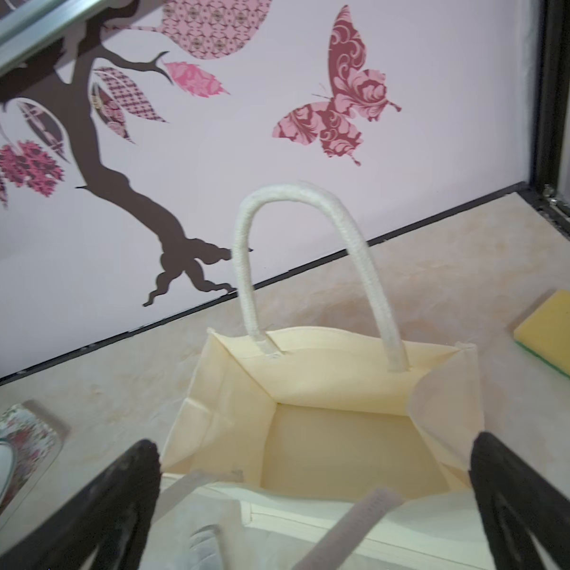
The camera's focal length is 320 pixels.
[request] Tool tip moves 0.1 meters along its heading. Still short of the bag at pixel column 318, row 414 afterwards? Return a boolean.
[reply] True
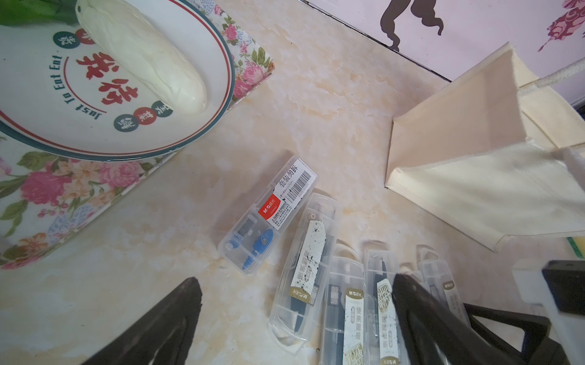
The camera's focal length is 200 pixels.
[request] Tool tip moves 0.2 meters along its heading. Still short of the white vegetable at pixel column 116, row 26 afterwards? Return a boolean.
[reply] False
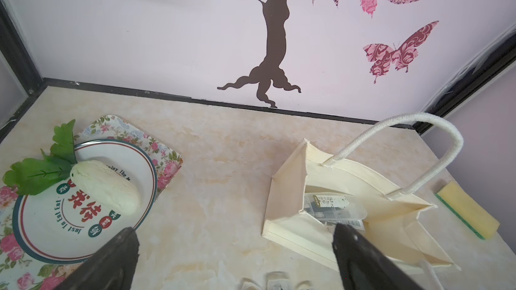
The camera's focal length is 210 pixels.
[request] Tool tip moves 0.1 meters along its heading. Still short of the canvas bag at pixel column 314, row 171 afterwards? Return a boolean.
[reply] True
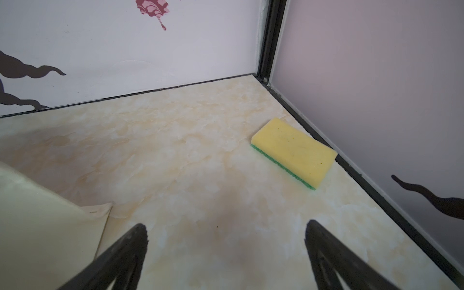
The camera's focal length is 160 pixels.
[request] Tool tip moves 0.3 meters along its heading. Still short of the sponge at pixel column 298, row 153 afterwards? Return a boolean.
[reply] False
